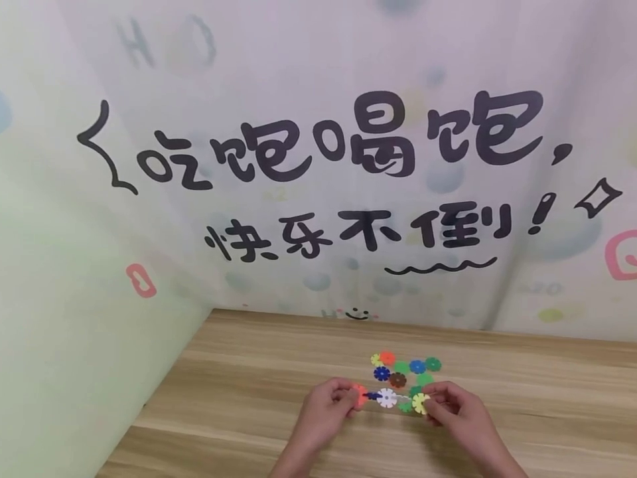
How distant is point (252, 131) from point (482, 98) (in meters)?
0.314

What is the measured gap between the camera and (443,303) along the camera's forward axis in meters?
0.651

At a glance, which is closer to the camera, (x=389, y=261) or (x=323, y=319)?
(x=389, y=261)

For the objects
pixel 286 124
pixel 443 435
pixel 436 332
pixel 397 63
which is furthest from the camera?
pixel 436 332

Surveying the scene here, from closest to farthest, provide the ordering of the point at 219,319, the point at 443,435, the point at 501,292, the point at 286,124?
1. the point at 286,124
2. the point at 443,435
3. the point at 501,292
4. the point at 219,319

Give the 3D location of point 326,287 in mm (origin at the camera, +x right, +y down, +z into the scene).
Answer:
(19, 117, 697)

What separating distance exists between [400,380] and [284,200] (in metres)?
0.439

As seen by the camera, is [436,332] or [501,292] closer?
[501,292]

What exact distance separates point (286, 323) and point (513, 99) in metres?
0.654

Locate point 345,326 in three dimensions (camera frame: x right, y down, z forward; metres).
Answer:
(0.064, 0.228, 0.742)

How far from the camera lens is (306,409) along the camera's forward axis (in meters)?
0.461

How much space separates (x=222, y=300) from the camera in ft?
2.566

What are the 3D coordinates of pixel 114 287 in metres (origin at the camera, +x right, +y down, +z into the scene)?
(-0.358, 0.094, 0.590)

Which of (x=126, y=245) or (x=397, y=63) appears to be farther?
(x=126, y=245)

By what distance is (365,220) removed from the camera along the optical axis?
0.546 metres

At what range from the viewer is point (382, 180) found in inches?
19.31

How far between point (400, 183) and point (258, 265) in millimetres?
353

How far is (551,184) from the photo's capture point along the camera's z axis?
440mm

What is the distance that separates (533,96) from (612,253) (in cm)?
35.9

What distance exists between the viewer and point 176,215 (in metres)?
0.594

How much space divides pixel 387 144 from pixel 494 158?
14.9cm

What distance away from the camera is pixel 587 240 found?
509mm

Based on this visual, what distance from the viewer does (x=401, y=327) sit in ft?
2.375
